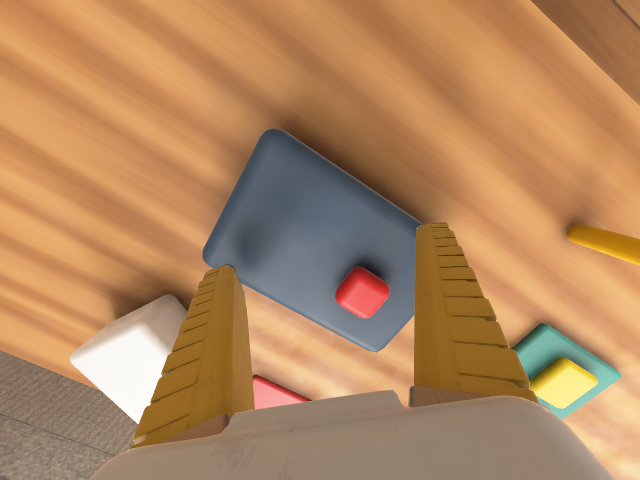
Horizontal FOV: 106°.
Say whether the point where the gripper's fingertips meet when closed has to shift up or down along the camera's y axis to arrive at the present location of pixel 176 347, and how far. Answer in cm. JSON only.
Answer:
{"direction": "down", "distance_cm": 2.4}

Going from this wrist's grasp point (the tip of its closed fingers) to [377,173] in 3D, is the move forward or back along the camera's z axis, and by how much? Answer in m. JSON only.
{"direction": "forward", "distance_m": 0.049}

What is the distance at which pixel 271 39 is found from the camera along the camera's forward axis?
0.184 m

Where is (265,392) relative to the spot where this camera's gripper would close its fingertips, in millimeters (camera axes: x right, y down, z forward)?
(-70, 170, 128)

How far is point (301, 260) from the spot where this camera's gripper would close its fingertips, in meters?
0.025

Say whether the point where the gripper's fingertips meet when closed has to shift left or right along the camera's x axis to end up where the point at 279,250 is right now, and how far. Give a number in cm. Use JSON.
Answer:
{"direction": "left", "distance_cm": 3.4}

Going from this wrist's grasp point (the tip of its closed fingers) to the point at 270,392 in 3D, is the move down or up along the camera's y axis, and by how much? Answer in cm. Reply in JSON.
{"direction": "down", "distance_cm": 16.9}

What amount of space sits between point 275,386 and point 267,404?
1.19 inches

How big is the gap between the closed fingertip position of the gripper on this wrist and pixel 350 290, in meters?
0.028

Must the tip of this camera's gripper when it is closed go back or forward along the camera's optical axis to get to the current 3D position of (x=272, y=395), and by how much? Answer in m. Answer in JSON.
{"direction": "forward", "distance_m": 0.130}

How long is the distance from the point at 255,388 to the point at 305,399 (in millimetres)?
63

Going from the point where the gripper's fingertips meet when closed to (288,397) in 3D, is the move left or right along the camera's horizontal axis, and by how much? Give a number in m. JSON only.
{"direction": "left", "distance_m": 0.043}

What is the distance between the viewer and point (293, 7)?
178 millimetres

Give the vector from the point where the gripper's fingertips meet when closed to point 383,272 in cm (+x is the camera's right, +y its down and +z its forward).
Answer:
(4.5, 0.9, 2.0)

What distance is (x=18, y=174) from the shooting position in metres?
0.220

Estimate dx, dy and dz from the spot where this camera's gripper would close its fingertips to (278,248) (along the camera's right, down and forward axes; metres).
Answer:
(-0.035, -0.009, 0.014)

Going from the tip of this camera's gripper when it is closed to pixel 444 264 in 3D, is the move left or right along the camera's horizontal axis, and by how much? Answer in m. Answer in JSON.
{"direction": "right", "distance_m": 0.048}

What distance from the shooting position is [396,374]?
0.294 meters

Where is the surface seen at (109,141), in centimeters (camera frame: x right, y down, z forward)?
(-18.2, -8.5, 21.0)
